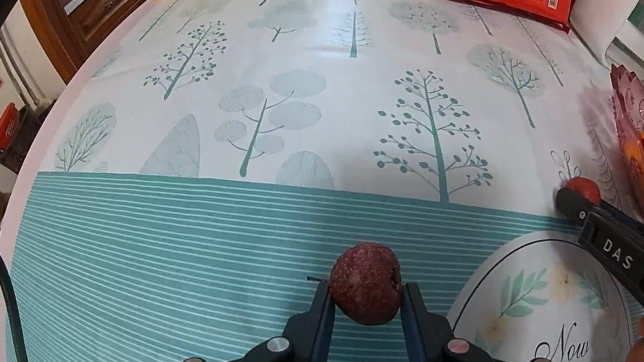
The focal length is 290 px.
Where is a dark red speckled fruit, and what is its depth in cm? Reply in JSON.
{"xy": [365, 275], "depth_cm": 10.1}
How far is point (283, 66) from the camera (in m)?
0.207
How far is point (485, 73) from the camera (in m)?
0.233
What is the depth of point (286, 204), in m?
0.163
